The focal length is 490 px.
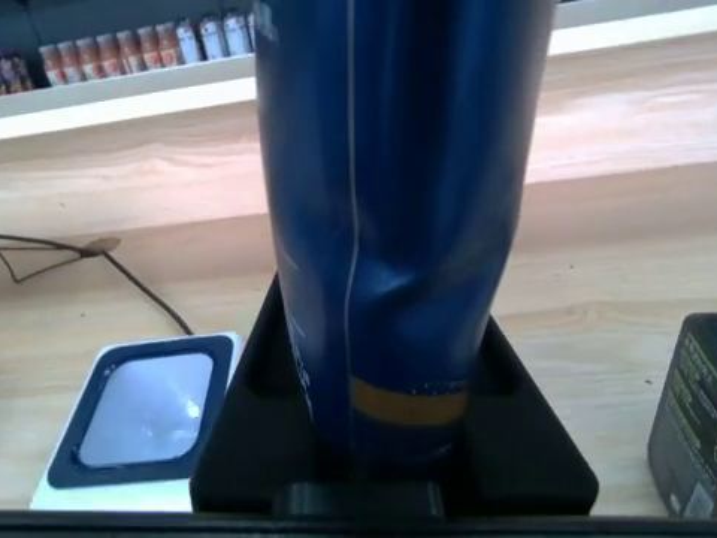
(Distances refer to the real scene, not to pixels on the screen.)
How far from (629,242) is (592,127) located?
0.116 m

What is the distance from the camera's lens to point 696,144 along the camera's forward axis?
1.510 feet

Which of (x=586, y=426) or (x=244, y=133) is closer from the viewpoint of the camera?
(x=586, y=426)

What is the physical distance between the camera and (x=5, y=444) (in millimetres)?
313

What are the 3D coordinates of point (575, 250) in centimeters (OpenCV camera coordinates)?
(17.9, -1.5, 41.1)

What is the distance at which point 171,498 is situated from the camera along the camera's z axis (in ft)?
0.655

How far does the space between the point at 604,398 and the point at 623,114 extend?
28.0 centimetres

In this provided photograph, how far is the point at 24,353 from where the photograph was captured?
0.396 metres

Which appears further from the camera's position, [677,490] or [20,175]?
[20,175]

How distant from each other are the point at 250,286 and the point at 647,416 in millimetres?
314

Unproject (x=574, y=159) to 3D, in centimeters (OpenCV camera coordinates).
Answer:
(20.4, -10.4, 47.2)

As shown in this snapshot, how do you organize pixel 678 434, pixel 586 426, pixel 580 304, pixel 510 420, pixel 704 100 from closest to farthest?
pixel 510 420 < pixel 678 434 < pixel 586 426 < pixel 580 304 < pixel 704 100

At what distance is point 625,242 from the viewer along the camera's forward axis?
41.1cm

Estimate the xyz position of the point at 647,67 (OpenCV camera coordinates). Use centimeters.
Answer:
(24.3, -17.0, 42.0)

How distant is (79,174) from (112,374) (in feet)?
1.118

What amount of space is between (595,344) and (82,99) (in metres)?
0.428

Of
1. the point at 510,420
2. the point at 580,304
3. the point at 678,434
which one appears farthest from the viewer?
the point at 580,304

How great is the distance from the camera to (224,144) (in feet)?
1.606

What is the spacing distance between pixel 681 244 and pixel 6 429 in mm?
530

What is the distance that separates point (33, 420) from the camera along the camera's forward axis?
0.328 metres

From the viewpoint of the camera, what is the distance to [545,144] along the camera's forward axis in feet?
1.520

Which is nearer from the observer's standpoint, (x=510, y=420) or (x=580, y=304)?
(x=510, y=420)

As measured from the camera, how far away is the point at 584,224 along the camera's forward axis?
437 millimetres
